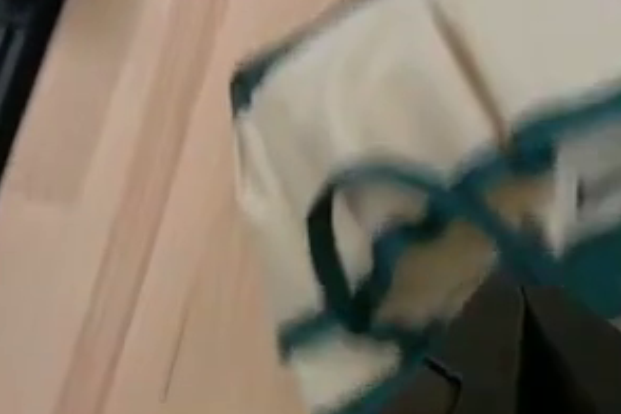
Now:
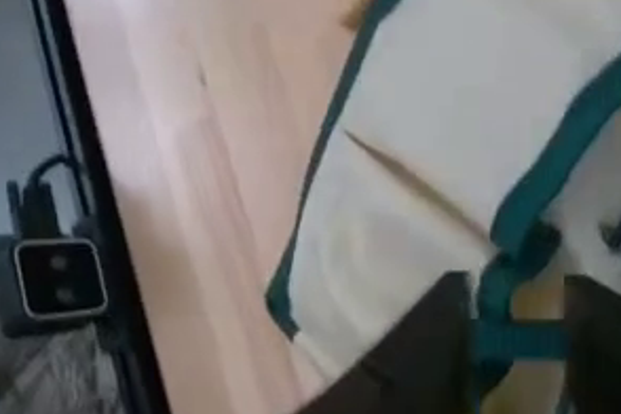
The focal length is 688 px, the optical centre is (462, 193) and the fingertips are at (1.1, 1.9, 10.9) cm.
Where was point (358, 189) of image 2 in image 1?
[405, 34]
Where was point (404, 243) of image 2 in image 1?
[419, 98]
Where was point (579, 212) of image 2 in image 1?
[573, 157]
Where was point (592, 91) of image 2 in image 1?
out of view
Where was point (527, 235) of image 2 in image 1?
[537, 149]
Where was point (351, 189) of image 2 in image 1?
[398, 31]
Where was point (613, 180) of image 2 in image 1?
[612, 155]
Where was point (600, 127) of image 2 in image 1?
out of view
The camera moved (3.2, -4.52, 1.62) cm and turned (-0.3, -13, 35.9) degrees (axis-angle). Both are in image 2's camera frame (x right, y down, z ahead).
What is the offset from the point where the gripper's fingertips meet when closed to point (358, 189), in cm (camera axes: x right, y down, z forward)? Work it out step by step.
Match in image 1: (405, 34)
Lens distortion: small
With the camera's turn undone = (405, 34) rotated by (0.3, 13, -35.9) degrees = (468, 48)
Parallax in y = 48 - 189 = -141 px
Pixels from centre = 48 - 193 = -145 px
Depth = (focal length * move down - pixels from centre * move ahead) / parallax = (688 * (-4.52) - (-145) * 1.62) / (-141) = (-3109.76 - (-234.9)) / (-141) = -2874.86 / (-141) = 20.4 cm
Right of the camera = (x - centre x) * depth / focal length = (358 - 462) * 20.4 / 688 = -3.1 cm
Down from the camera = (y - centre y) * depth / focal length = (189 - 193) * 20.4 / 688 = -0.1 cm
Offset = (right, down, depth) - fingertips = (-3.1, -0.1, 20.4) - (1.1, 1.9, 10.9) = (-4.2, -2.0, 9.5) cm
Between the fingers? no
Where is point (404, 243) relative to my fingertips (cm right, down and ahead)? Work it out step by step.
Match in image 1: (419, 98)
Lens distortion: small
With the camera's turn undone = (419, 98) rotated by (0.3, 13, -35.9) degrees = (517, 90)
Parallax in y = 90 - 243 = -153 px
Pixels from centre = 90 - 193 = -103 px
Depth = (focal length * move down - pixels from centre * move ahead) / parallax = (688 * (-4.52) - (-103) * 1.62) / (-153) = (-3109.76 - (-166.86)) / (-153) = -2942.9 / (-153) = 19.2 cm
Right of the camera = (x - centre x) * depth / focal length = (404 - 462) * 19.2 / 688 = -1.6 cm
Down from the camera = (y - centre y) * depth / focal length = (243 - 193) * 19.2 / 688 = 1.4 cm
Offset = (right, down, depth) - fingertips = (-1.6, 1.4, 19.2) - (1.1, 1.9, 10.9) = (-2.7, -0.5, 8.3) cm
Between the fingers? no
